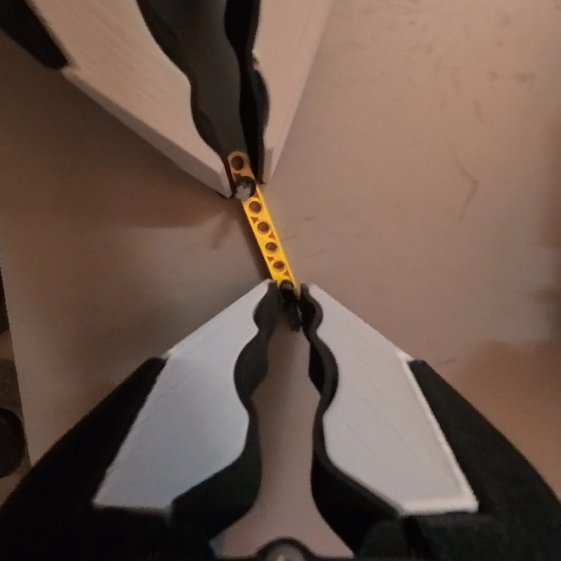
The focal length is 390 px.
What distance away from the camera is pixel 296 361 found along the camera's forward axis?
0.575ft

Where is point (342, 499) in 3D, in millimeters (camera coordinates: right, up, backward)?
(12, -41, -67)

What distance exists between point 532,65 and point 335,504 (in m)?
0.153

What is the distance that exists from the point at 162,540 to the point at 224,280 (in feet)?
0.376

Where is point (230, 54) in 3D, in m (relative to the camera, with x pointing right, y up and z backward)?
(-0.016, 0.073, -0.139)

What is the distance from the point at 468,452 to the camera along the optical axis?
68 millimetres

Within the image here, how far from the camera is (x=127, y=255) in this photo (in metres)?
0.162

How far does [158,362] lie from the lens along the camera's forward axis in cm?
9.3

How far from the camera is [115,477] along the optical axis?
2.55 inches

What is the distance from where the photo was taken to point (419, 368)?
0.090 metres

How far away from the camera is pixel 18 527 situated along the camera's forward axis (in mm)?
57

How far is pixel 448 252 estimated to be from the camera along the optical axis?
158mm

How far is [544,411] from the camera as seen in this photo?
0.594 ft

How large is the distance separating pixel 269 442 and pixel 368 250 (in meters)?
0.109

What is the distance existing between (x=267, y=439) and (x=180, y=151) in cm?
14.1

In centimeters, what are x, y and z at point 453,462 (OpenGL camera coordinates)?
(3.2, -3.4, -6.6)

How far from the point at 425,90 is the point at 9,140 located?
14.9 centimetres
